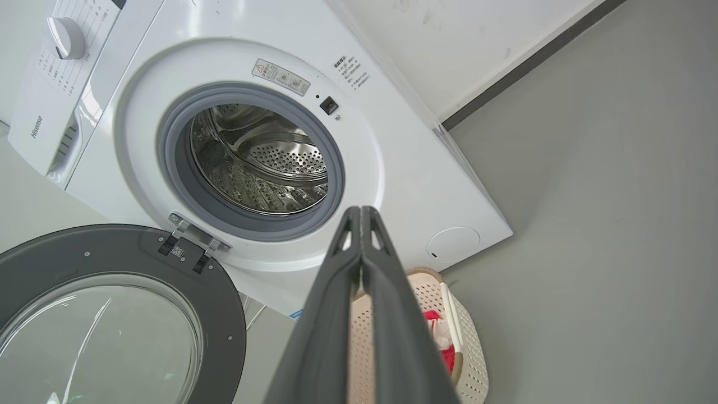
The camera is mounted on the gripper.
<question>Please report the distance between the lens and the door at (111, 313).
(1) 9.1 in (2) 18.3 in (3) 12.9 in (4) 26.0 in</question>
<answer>2</answer>
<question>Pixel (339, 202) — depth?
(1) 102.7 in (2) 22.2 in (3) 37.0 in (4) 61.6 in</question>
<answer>2</answer>
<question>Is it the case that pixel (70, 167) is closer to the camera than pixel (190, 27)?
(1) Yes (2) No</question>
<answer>2</answer>
